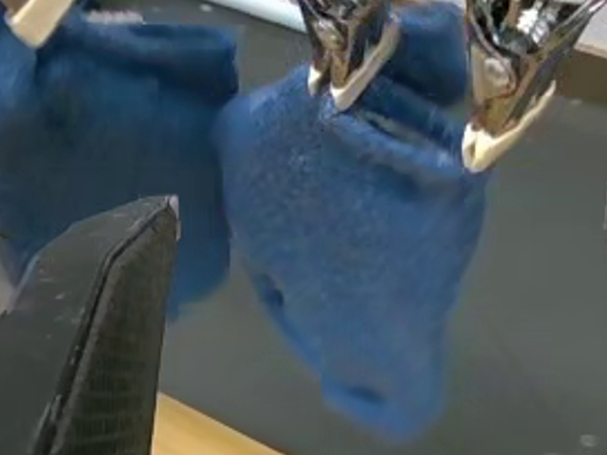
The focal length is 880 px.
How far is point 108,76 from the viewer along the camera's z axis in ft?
0.829

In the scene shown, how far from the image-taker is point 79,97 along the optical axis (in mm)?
249

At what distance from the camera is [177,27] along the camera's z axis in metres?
0.262

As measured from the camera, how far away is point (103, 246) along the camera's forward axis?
87 mm

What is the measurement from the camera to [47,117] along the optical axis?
24.7cm

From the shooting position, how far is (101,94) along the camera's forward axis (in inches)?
9.97
